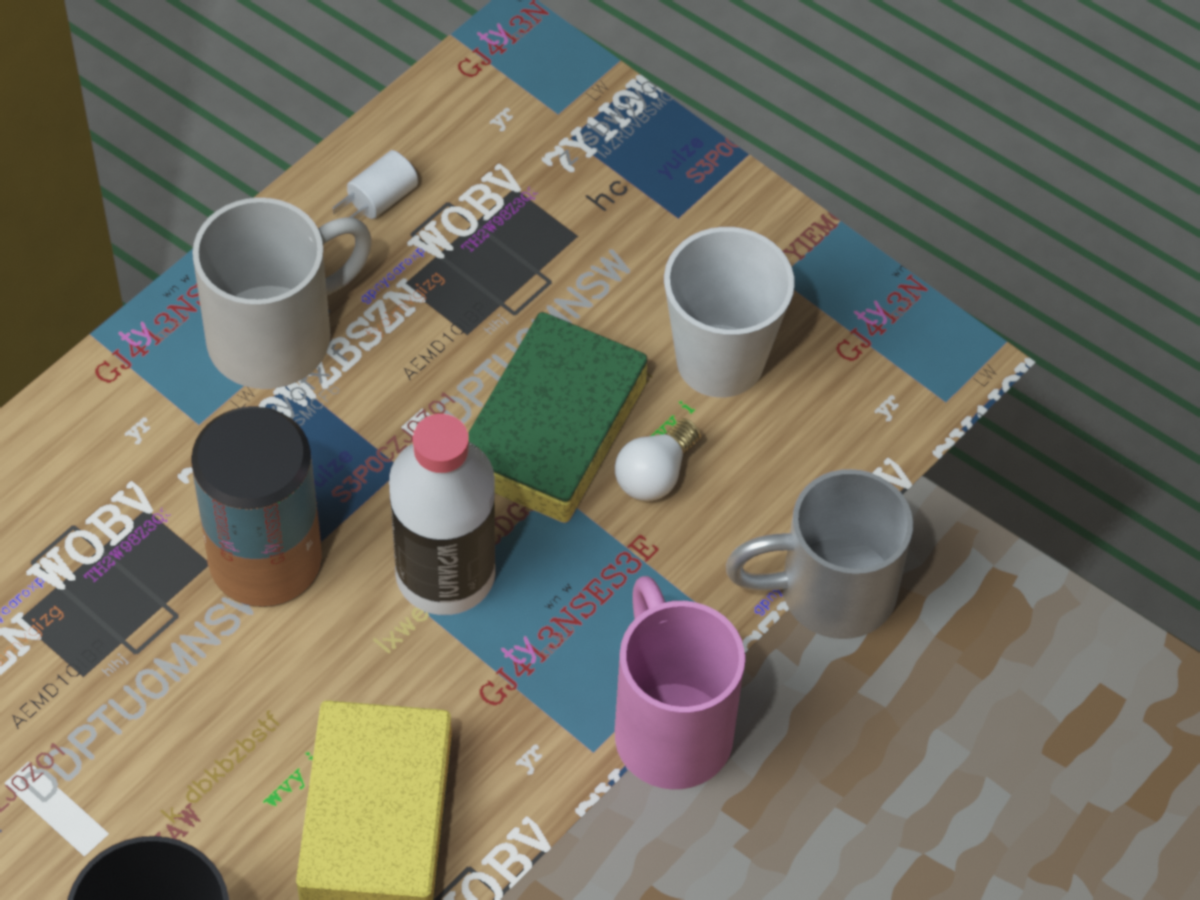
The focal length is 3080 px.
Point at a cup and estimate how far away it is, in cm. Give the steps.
Location: (726, 298)
Edge pixels: (688, 384), (748, 230)
Size in the image = √((748 − 688)² + (384 − 230)²) = 165 px
Physical size ≈ 10.2 cm
Depth = focal length × physical size / size in the image = 3080 × 10.2 / 165 = 190.4 cm
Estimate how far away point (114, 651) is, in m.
1.77
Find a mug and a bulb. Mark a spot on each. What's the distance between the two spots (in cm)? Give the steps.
Mug: pixel (267, 267), depth ≈ 188.1 cm
Bulb: pixel (655, 461), depth ≈ 180.2 cm
Difference in the image plane ≈ 26.3 cm
Depth difference = 188.1 − 180.2 = 7.9 cm
Straight-line distance = √(difference in the image plane² + depth difference²) = √(26.3² + 7.9²) = 27.5 cm
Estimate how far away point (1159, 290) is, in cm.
270.4
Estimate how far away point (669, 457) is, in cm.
180.8
